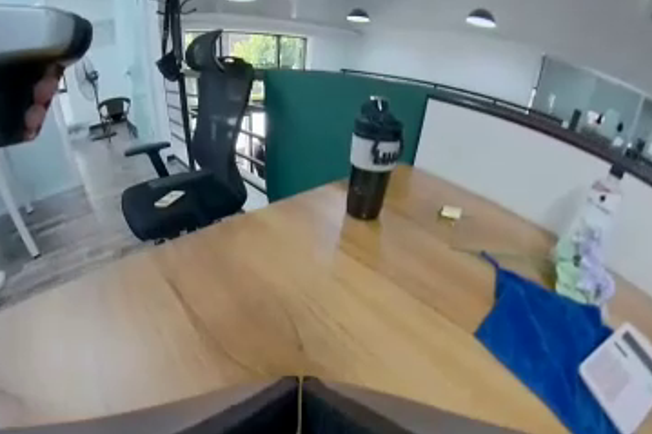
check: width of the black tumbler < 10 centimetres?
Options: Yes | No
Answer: Yes
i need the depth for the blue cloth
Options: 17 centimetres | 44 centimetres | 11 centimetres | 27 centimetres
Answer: 27 centimetres
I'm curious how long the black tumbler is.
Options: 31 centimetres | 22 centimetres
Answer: 22 centimetres
